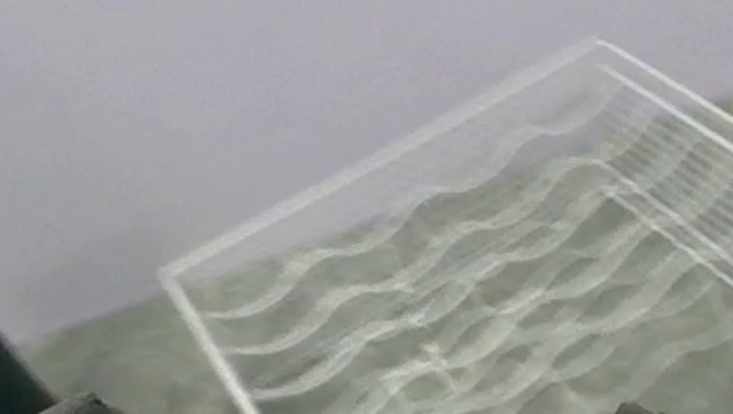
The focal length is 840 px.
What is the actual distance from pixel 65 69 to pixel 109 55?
0.109 ft

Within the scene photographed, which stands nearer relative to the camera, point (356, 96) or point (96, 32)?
point (96, 32)

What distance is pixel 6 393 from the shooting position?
0.352 metres

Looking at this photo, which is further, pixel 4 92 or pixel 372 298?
pixel 372 298

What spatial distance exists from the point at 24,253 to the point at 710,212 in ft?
1.871

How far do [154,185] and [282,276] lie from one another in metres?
0.129

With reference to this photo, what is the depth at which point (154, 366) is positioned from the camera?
69.7 cm

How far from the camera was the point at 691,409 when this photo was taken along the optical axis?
568mm

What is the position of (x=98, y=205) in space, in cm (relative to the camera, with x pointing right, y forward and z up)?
(-21.9, 69.8, 0.0)

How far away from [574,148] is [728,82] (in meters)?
0.211

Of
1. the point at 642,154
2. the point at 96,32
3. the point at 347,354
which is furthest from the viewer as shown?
the point at 642,154

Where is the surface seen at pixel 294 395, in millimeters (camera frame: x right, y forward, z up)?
(-56, 643, -147)

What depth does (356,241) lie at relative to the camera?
0.735 metres

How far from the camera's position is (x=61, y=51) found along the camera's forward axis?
61.6cm

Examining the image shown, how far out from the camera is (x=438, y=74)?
708mm

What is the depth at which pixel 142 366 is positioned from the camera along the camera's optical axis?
700 mm

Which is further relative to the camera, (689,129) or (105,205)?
(105,205)

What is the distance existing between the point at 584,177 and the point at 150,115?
36.8cm

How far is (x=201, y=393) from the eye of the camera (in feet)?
2.188

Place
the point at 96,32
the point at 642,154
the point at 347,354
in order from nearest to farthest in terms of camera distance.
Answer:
the point at 96,32, the point at 347,354, the point at 642,154

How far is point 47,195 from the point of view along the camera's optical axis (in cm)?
68.1

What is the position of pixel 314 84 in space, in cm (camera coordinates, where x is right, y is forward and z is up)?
(-4.1, 68.5, 9.5)

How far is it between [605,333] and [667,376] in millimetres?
58
